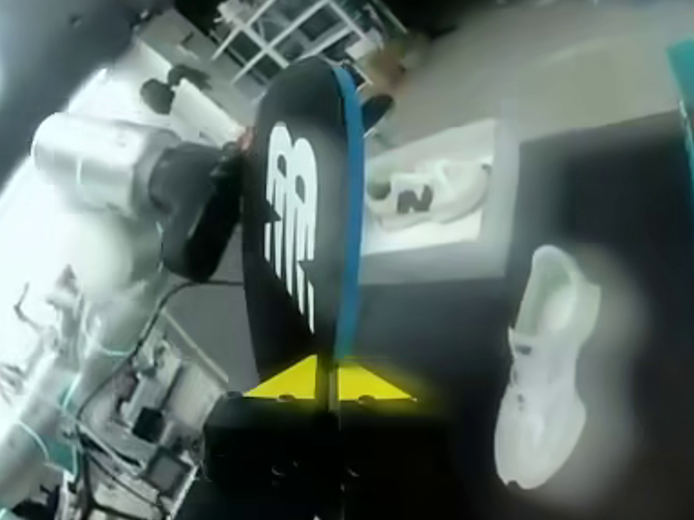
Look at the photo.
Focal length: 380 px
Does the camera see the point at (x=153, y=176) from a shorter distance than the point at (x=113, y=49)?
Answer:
yep
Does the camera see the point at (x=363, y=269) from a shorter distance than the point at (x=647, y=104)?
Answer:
yep
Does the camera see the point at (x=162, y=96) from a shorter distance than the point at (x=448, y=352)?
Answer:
nope
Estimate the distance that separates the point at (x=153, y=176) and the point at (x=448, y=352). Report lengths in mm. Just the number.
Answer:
485
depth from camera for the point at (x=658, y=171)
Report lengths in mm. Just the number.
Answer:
436
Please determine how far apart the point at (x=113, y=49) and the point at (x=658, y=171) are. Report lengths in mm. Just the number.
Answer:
5457
